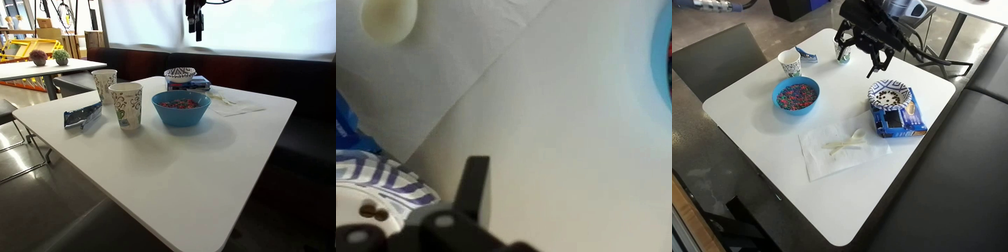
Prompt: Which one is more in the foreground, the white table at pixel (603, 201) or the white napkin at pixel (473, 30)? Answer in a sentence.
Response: The nearer one is the white napkin.

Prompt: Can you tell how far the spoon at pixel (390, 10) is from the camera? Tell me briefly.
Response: Close to 33.8 centimeters.

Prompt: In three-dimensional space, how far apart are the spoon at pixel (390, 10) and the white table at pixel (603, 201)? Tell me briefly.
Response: Roughly 23.7 centimeters.

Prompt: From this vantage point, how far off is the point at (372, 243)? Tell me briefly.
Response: About 10.6 centimeters from the camera.

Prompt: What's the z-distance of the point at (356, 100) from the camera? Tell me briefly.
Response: Roughly 35.0 centimeters from the viewpoint.

